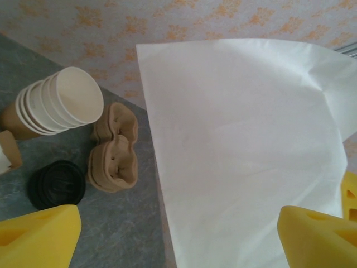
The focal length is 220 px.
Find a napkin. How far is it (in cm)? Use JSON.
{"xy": [239, 151], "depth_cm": 15.2}
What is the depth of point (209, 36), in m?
0.535
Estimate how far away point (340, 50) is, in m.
0.643
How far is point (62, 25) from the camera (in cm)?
44.5
